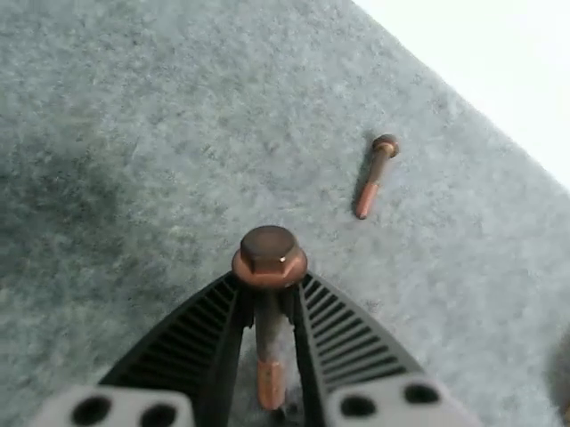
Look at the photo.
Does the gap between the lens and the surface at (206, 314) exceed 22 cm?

no

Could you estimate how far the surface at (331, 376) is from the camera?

7.9 cm

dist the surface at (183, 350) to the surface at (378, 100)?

29.3 cm

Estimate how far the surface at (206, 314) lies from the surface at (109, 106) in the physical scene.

14.8 cm

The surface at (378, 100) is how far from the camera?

33.5 cm

